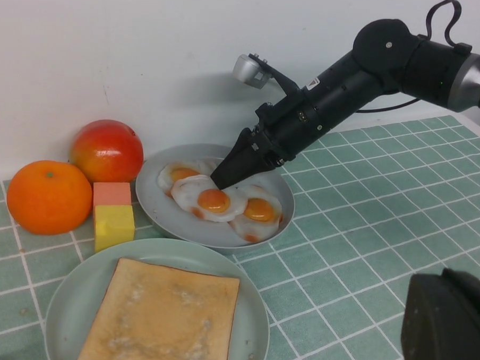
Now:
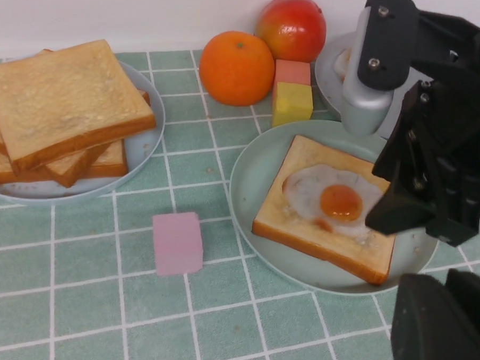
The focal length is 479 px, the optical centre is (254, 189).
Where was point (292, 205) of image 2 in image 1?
[119, 336]
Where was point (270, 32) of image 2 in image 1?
[83, 158]
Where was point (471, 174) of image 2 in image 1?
moved
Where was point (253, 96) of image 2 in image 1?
[70, 223]
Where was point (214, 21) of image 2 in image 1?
[25, 150]
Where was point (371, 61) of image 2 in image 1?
moved
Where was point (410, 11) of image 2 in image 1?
moved
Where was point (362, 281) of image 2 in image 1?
out of view
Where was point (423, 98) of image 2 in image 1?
moved
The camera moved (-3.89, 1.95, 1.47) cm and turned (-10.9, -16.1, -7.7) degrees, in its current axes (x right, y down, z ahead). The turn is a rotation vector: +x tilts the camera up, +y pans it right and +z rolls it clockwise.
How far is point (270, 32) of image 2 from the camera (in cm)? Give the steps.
Match in image 1: (83, 158)
Lens distortion: small
Without the rotation = (83, 158) rotated by (10.9, 16.1, 7.7) degrees = (233, 55)
Disparity in x = 233 − 270 = -37 px
Pixels from centre = 233 − 254 = -21 px
Depth = (focal length × move right − pixels from centre × move ahead) / disparity = (479 × (-3.89) − (-21) × 1.47) / (-37) = (-1863.31 − (-30.87)) / (-37) = -1832.44 / (-37) = 49.5 cm
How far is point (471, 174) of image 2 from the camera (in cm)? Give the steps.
Match in image 1: it moved, so can't triangulate
Depth by eye ≈ 27.1 cm
